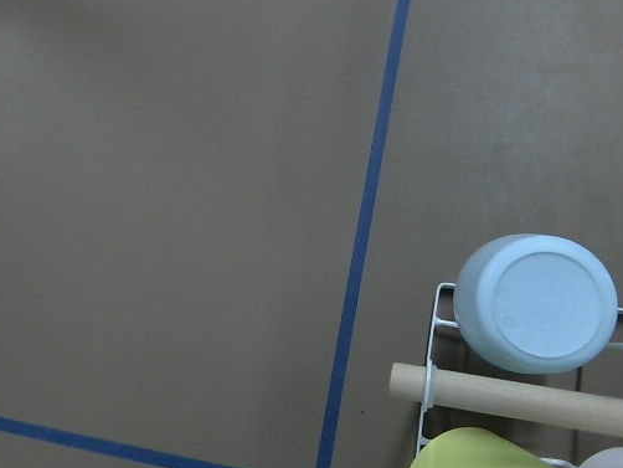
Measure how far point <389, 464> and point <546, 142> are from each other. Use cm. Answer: approx 25.3 cm
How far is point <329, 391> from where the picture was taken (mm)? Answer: 401 mm.
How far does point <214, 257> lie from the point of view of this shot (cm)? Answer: 44.3 cm or so.
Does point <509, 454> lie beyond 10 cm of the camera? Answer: Yes.
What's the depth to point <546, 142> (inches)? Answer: Looks like 16.1 in.
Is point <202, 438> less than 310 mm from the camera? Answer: No.
